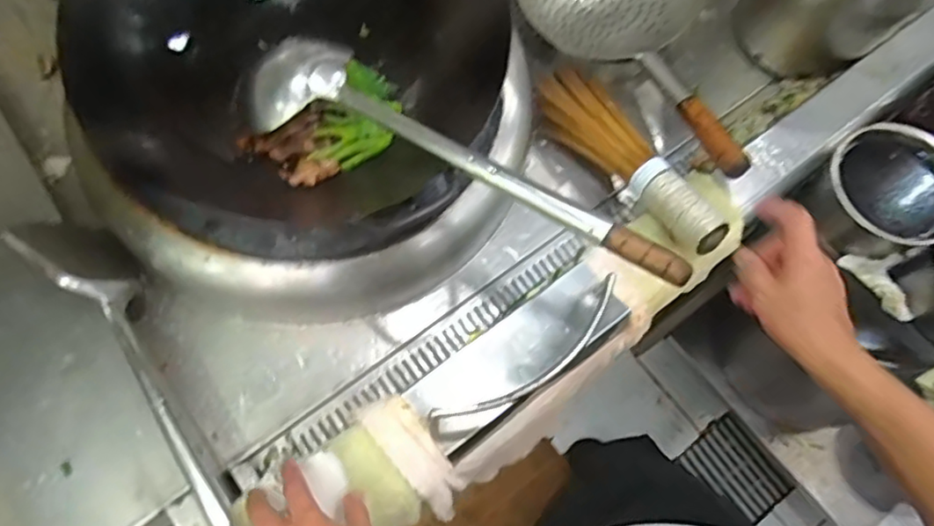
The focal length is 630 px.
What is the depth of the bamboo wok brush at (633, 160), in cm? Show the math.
Edges: (546, 77), (708, 253)
Physical size across the view ≈ 28.5 cm
Size in the image = sqrt((708 - 546)^2 + (253 - 77)^2) = 239 px
Depth = focal length * physical size / size in the image = 630 * 28.5 / 239 = 75.1 cm
